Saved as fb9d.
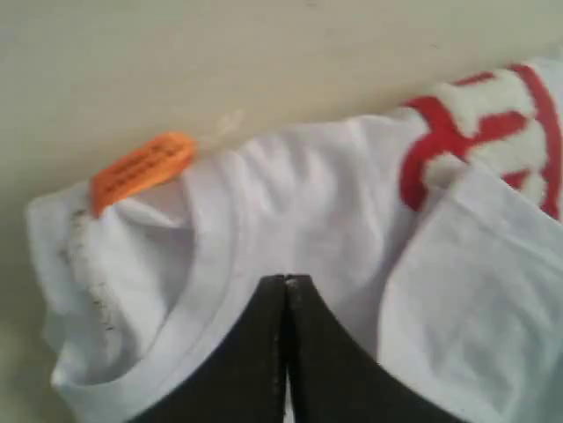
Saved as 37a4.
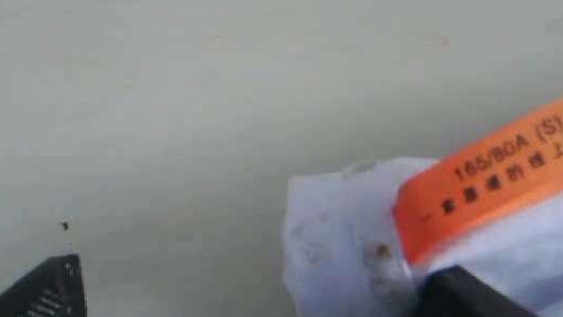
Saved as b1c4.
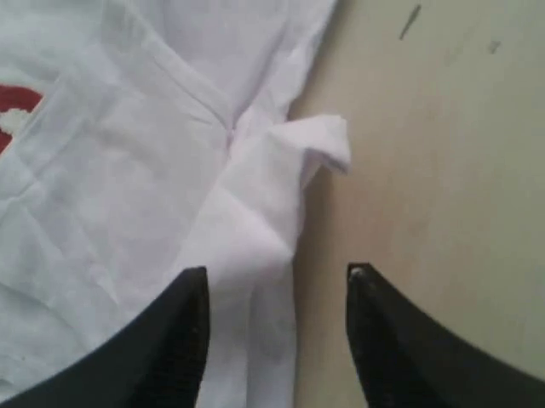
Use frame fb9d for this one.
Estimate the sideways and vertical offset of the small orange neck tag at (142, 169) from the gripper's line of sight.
Move 2 inches to the left and 1 inch up.
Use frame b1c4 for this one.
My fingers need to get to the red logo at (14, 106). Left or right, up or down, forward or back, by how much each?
It needs 6 inches to the left, 1 inch up and 5 inches forward.
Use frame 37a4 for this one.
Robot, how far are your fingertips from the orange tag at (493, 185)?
2 inches from the fingertips.
